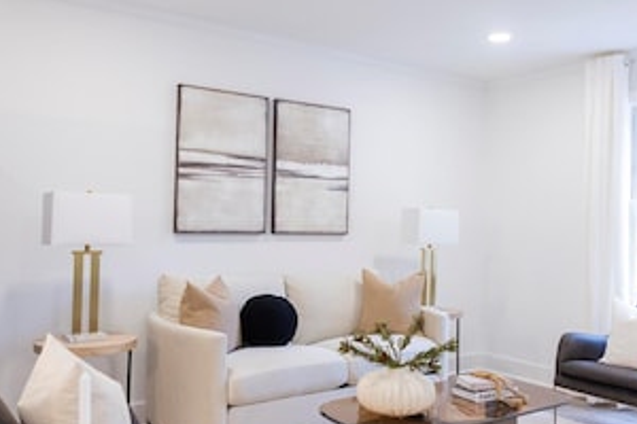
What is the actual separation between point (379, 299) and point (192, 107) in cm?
184

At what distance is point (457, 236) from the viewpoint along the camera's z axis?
5239 millimetres

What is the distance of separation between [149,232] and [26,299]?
33.1 inches

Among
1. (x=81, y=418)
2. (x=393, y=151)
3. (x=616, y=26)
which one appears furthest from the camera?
(x=393, y=151)

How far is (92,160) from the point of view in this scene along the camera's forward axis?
4.04m

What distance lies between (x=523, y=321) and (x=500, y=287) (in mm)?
381

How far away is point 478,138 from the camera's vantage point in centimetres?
610

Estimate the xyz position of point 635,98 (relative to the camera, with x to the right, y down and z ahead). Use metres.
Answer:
(2.42, -0.86, 5.02)

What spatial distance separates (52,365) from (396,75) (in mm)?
4057

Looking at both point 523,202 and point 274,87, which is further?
point 523,202

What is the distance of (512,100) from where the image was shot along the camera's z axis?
5.90 meters

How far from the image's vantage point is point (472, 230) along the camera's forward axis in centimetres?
605

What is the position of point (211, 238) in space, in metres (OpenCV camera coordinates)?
(-0.73, 0.18, 4.51)

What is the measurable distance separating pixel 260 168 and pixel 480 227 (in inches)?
95.4

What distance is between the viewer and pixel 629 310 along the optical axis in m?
4.26

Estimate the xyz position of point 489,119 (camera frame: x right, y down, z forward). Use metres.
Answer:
(1.58, -0.85, 6.10)

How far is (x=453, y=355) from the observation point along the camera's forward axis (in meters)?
5.39

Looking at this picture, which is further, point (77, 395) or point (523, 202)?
point (523, 202)

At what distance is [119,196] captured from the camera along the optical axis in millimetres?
3618

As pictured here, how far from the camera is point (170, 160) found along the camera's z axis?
14.2 ft

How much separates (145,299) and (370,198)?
202 cm

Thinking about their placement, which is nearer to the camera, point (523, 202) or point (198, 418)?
point (198, 418)

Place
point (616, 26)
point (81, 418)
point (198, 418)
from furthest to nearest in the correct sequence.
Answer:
point (616, 26), point (198, 418), point (81, 418)
